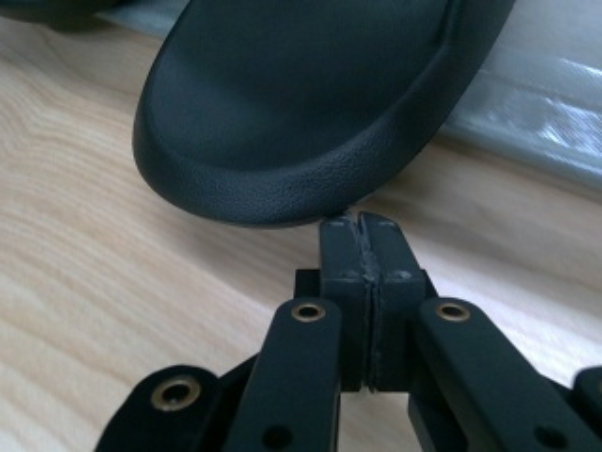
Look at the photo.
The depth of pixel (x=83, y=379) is 5.0 in.
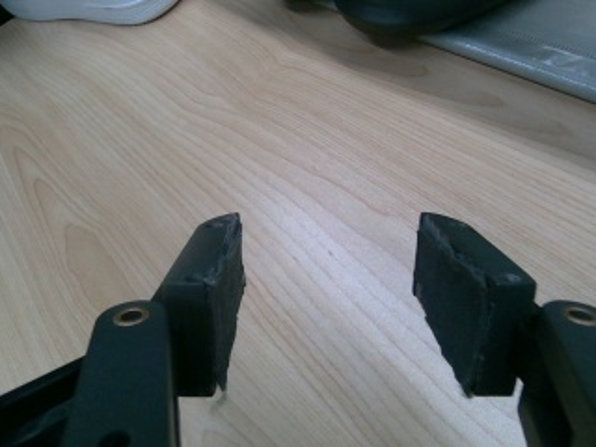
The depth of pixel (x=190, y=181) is 9.7 in.
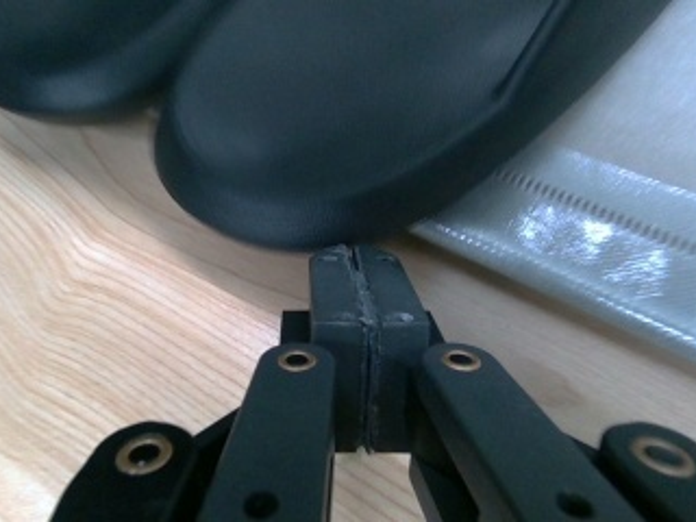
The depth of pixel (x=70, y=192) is 6.2 in.
